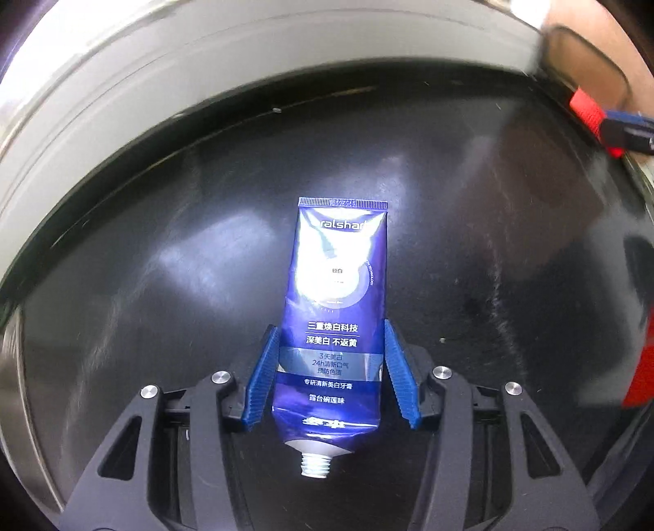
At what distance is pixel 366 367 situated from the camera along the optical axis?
4.13 inches

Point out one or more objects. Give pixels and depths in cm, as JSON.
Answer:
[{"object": "tube", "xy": [335, 319], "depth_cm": 11.5}]

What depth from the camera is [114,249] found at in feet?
0.61

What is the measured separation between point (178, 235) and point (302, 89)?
0.20 metres

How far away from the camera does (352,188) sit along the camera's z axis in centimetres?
19.8

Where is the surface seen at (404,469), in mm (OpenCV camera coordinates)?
(49, 129, 114)

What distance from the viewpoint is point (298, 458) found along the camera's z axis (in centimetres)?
12.0

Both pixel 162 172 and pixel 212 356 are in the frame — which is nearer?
pixel 212 356

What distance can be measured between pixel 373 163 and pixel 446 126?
0.12m

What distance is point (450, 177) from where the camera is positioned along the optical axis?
8.01 inches

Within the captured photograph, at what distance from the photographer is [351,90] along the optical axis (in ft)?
0.83

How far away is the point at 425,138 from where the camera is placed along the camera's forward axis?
0.23 meters

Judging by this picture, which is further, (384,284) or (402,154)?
(402,154)

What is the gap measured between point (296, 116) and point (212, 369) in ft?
0.85

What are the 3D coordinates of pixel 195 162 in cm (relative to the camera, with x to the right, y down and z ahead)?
(-13.9, -10.9, 22.3)

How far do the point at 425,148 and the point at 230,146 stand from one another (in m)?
0.20

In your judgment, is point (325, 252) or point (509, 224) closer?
point (325, 252)

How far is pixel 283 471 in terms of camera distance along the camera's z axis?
0.12 m
